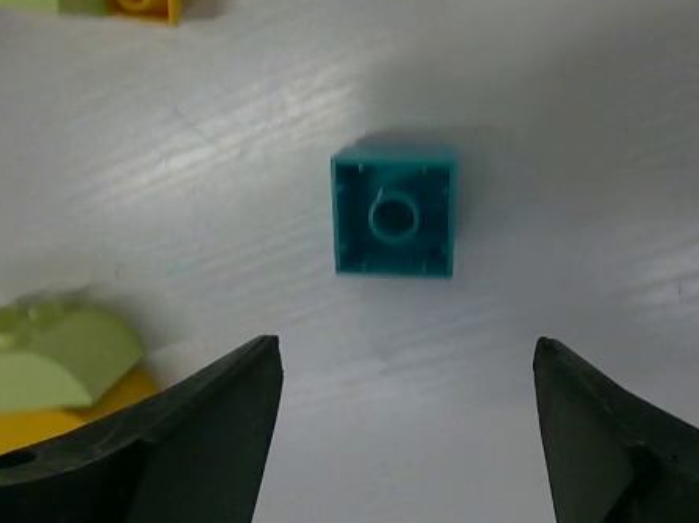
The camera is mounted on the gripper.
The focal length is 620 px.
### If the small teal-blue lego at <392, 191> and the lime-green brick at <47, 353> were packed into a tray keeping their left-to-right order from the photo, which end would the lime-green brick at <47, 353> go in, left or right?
Left

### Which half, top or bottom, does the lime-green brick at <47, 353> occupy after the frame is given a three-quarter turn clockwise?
Bottom

